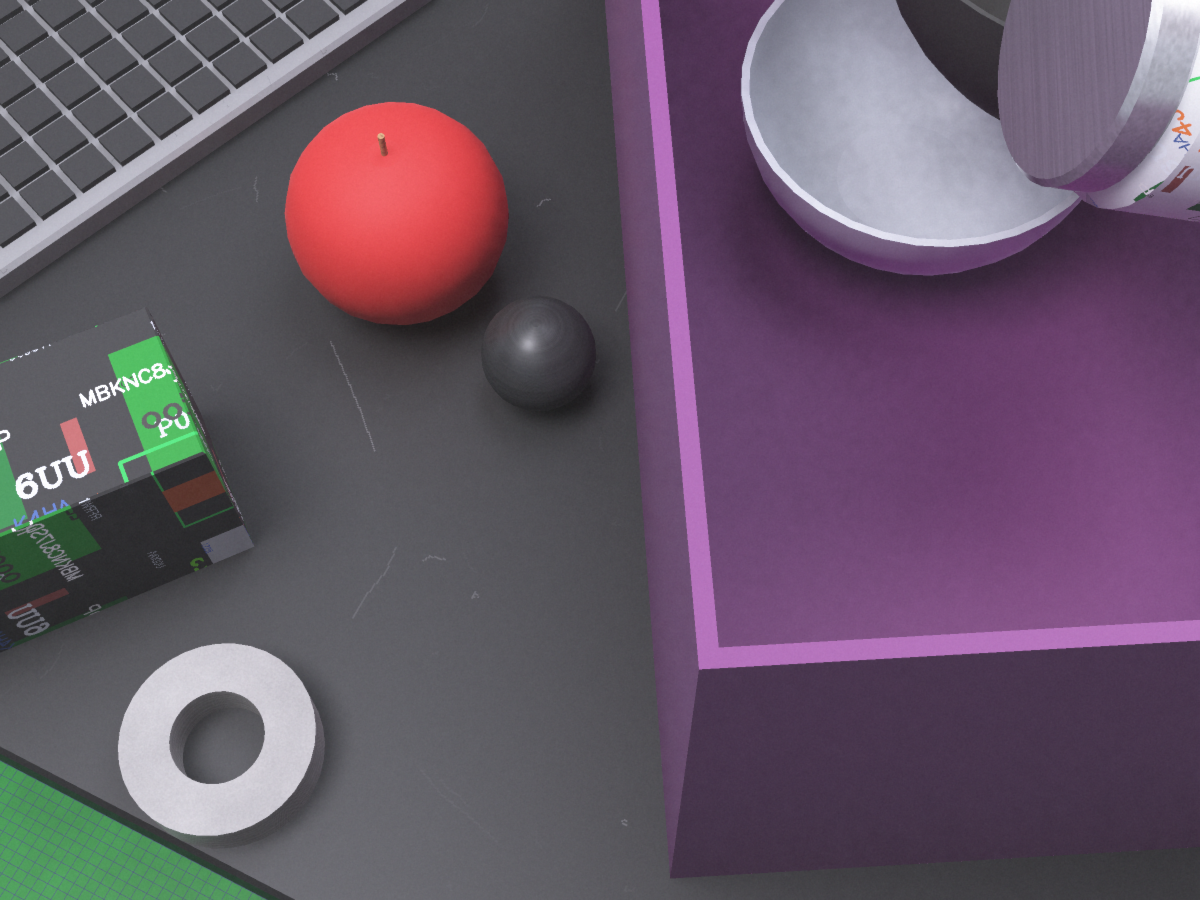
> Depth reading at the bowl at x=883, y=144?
Approx. 66 centimeters
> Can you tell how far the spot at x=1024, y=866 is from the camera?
Approx. 54 centimeters
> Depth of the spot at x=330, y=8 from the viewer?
Approx. 69 centimeters
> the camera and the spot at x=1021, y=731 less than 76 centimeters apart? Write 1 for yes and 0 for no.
1
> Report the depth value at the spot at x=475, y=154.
Approx. 60 centimeters
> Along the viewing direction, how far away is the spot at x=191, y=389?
Approx. 63 centimeters
